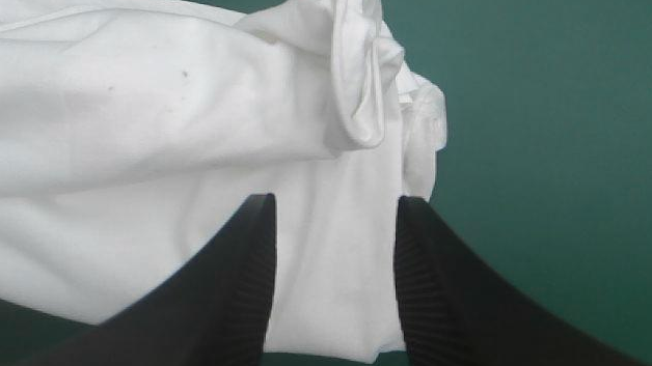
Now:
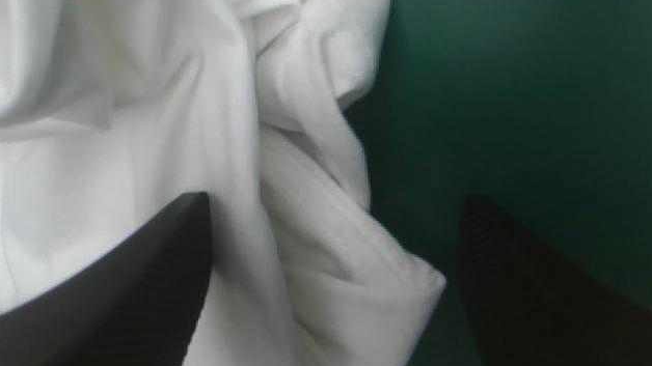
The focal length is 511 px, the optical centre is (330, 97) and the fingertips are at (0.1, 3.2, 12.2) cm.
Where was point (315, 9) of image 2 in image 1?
[423, 107]
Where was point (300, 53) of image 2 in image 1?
[419, 127]
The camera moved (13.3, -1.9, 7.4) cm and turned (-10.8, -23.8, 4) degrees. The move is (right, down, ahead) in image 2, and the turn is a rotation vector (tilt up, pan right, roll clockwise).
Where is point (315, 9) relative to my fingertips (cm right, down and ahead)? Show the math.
In image 1: (423, 107)
Lens distortion: small
With the camera's turn undone = (423, 107) rotated by (10.8, 23.8, -4) degrees = (678, -16)
Disparity in x = 678 − 315 = 363 px
Pixels from centre = 678 − 330 = 348 px
Depth = (focal length × move right − pixels from centre × move ahead) / disparity = (511 × 13.3 − 348 × 7.4) / 363 = (6796.3 − 2575.2) / 363 = 4221.1 / 363 = 11.6 cm
Right of the camera = (x − centre x) × depth / focal length = (315 − 330) × 11.6 / 511 = -0.3 cm
Down from the camera = (y − centre y) × depth / focal length = (9 − 97) × 11.6 / 511 = -2.0 cm
Offset = (right, down, depth) − fingertips = (-0.3, -2.0, 11.6) − (0.1, 3.2, 12.2) = (-0.4, -5.2, -0.6) cm
Would closing now pinch that exact spot? no
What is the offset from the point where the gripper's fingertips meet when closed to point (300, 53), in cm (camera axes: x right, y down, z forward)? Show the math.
In image 1: (419, 127)
Lens distortion: small
With the camera's turn undone = (419, 127) rotated by (10.8, 23.8, -4) degrees = (672, 9)
Disparity in x = 672 − 300 = 372 px
Pixels from centre = 672 − 330 = 342 px
Depth = (focal length × move right − pixels from centre × move ahead) / disparity = (511 × 13.3 − 342 × 7.4) / 372 = (6796.3 − 2530.8) / 372 = 4265.5 / 372 = 11.5 cm
Right of the camera = (x − centre x) × depth / focal length = (300 − 330) × 11.5 / 511 = -0.7 cm
Down from the camera = (y − centre y) × depth / focal length = (53 − 97) × 11.5 / 511 = -1.0 cm
Offset = (right, down, depth) − fingertips = (-0.7, -1.0, 11.5) − (0.1, 3.2, 12.2) = (-0.8, -4.2, -0.7) cm
Would closing now pinch that exact spot? no
